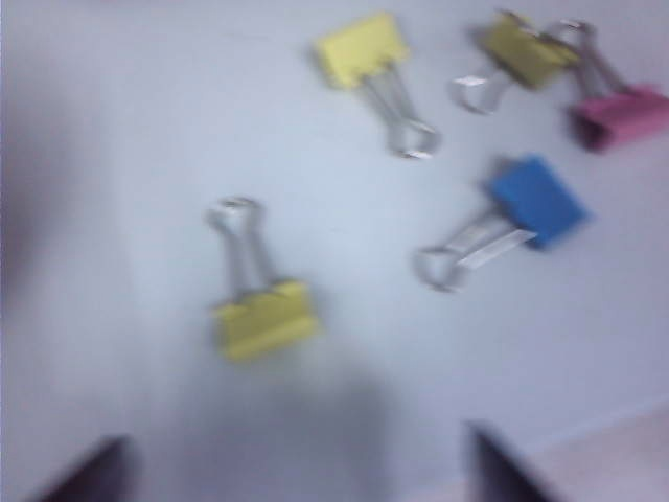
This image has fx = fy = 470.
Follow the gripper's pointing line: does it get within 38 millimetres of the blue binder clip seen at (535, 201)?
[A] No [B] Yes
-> A
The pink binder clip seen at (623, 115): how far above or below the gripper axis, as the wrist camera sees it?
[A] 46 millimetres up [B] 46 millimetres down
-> A
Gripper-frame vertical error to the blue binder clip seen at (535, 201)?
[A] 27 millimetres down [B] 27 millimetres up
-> B
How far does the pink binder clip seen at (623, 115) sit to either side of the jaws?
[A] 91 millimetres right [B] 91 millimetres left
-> A
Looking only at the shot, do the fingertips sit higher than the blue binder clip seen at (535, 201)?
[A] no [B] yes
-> A
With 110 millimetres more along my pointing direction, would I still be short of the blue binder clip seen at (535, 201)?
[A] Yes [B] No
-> B
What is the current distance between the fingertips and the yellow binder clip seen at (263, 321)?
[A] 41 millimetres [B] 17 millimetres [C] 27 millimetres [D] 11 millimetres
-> A
